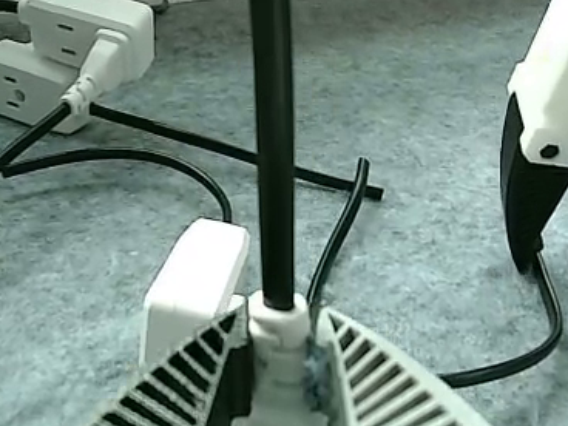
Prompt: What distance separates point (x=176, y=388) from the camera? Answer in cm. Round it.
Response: 10 centimetres

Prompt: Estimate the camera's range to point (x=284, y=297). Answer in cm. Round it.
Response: 11 centimetres

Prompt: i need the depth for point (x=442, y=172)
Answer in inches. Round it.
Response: 12 inches

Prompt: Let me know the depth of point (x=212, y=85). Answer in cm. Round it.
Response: 37 centimetres

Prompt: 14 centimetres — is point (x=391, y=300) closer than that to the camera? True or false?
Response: False

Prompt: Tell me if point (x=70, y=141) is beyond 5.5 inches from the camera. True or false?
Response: True

